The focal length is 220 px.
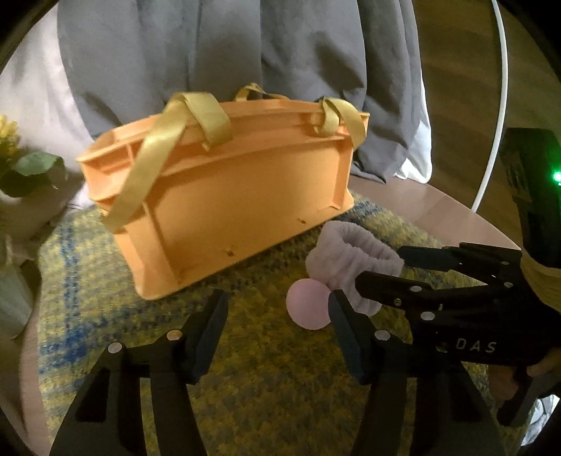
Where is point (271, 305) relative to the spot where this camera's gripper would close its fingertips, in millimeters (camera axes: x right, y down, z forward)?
(-5, 22, 46)

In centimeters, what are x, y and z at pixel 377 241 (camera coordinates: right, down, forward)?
(8.6, 0.3, 17.3)

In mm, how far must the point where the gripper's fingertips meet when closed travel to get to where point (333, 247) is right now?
55

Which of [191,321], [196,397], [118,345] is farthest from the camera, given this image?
[196,397]

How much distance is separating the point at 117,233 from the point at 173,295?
0.248 ft

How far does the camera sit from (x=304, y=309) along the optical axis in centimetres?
14.6

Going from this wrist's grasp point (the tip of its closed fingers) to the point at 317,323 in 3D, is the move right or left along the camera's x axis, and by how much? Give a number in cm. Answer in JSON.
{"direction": "right", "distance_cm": 3.0}

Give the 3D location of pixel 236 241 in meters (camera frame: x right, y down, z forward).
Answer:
(-0.041, 0.003, 0.208)

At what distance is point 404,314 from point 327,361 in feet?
0.28

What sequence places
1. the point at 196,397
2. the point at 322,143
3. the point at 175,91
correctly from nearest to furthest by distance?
the point at 196,397, the point at 322,143, the point at 175,91

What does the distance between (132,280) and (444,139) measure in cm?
62.2

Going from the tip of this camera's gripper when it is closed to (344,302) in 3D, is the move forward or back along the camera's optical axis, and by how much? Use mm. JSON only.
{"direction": "back", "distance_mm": 32}

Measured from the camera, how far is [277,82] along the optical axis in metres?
0.35

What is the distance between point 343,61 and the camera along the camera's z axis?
0.28 meters

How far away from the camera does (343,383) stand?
0.12m

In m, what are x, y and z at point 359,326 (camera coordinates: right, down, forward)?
(0.034, 0.037, 0.080)

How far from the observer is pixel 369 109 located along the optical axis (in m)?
0.36

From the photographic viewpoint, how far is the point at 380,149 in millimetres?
384

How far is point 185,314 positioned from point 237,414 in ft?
0.31

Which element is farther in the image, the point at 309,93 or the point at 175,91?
the point at 309,93

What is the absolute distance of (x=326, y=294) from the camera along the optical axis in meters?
0.15

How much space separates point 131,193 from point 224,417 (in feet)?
0.51

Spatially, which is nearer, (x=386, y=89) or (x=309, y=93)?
(x=386, y=89)

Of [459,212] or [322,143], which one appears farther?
[459,212]

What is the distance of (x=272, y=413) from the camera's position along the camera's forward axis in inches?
4.22

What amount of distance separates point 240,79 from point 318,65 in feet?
0.54

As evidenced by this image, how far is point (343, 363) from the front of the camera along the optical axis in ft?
0.44
